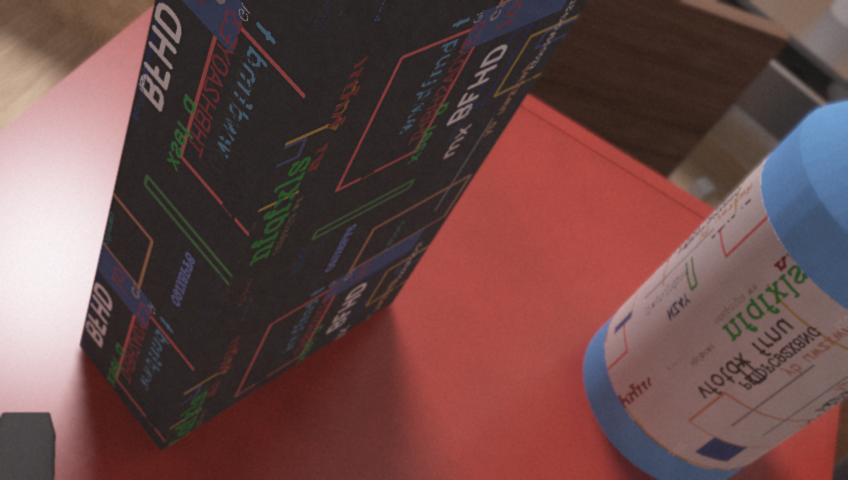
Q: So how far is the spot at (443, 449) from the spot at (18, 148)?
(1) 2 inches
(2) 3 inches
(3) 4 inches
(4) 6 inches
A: (4)
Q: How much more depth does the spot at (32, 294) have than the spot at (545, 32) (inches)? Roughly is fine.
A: 2 inches
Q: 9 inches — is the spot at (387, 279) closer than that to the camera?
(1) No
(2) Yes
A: (1)
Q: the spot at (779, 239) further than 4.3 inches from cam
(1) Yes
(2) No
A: (1)
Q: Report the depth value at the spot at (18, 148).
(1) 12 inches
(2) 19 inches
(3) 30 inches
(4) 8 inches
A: (1)
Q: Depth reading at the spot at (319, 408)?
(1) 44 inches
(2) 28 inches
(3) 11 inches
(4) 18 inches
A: (3)
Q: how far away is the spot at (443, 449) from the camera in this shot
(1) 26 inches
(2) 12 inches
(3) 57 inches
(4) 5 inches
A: (2)
